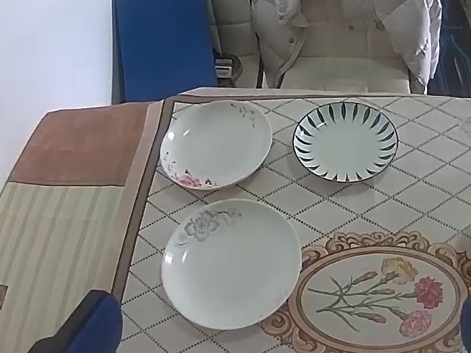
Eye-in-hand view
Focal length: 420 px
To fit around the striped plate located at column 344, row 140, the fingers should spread 0.19 m.
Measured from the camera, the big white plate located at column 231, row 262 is 0.61 m away.
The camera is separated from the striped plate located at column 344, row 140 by 0.73 m.
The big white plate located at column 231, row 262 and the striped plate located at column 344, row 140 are 0.29 m apart.
